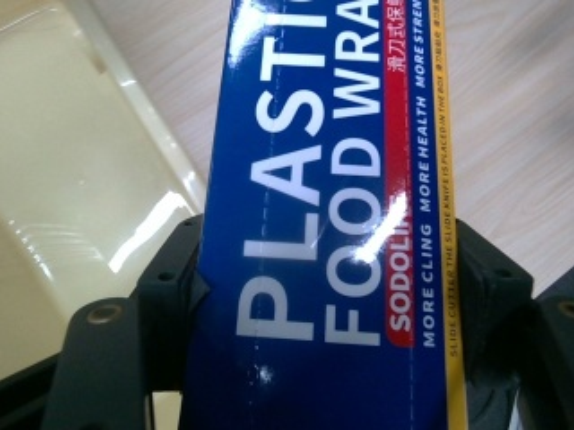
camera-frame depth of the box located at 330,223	8.3 cm
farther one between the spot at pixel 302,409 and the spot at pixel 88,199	The spot at pixel 88,199
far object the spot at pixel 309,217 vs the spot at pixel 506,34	The spot at pixel 506,34
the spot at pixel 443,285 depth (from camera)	8.0 cm
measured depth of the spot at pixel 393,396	7.4 cm
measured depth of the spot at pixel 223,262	8.1 cm
